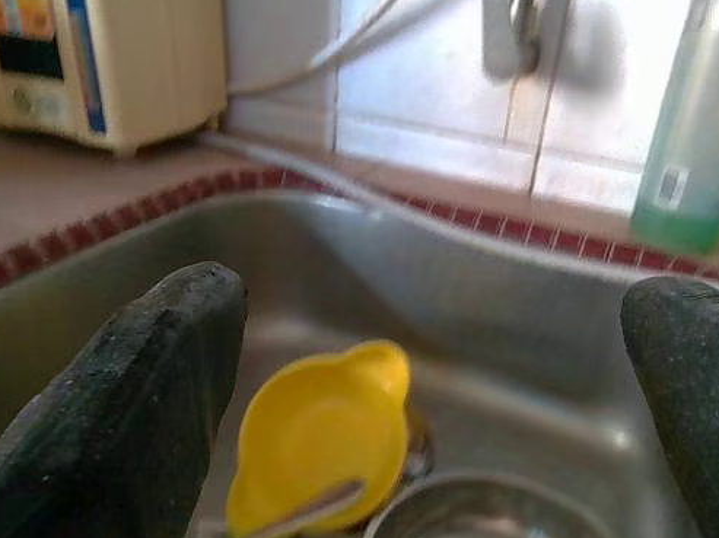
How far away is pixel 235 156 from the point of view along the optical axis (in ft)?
1.687

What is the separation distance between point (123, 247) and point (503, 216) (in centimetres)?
27.2

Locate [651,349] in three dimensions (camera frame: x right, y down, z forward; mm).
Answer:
(46, 13, 90)

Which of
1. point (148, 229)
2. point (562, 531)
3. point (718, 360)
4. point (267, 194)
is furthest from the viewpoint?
point (267, 194)

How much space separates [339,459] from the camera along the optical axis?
0.369 meters

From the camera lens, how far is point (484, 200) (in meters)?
0.461

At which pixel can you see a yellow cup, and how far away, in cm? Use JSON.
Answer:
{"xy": [314, 433], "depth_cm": 38.3}

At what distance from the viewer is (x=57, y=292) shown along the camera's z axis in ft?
1.176

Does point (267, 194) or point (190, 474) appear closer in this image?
point (190, 474)

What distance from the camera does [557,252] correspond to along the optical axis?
0.401 meters

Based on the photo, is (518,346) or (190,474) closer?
(190,474)

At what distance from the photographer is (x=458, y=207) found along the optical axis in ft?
1.467

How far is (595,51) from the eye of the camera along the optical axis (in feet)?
1.385

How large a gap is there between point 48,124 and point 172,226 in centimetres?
14.1

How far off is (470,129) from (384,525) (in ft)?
1.030

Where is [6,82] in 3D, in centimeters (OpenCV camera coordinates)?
(-28.0, -14.9, 46.8)

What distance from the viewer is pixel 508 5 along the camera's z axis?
1.228ft

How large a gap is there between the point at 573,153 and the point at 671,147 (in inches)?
3.49
